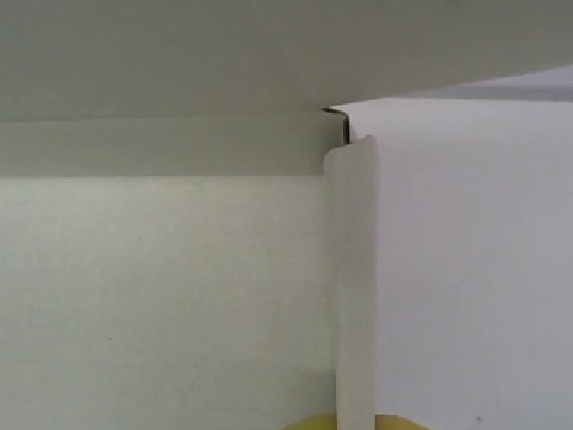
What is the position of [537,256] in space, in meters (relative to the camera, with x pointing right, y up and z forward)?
(0.157, -0.026, 0.341)

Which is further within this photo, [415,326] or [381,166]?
[381,166]

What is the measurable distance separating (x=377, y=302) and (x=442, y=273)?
46mm

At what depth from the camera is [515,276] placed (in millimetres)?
332

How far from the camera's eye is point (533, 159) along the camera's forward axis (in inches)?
15.69

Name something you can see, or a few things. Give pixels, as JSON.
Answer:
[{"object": "box", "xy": [351, 282]}]

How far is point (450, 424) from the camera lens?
276 mm

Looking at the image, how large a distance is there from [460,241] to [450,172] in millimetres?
63

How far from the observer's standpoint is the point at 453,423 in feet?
0.906

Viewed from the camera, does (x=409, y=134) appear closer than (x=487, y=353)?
No

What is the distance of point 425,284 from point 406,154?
11.3cm

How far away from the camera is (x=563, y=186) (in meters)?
0.379

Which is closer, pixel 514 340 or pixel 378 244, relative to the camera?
pixel 514 340

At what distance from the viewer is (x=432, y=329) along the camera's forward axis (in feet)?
1.024

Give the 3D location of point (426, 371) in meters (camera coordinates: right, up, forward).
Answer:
(0.075, -0.083, 0.296)

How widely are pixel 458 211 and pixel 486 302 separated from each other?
0.234 ft

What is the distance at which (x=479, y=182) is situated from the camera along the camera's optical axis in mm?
385

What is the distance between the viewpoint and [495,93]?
17.74 inches
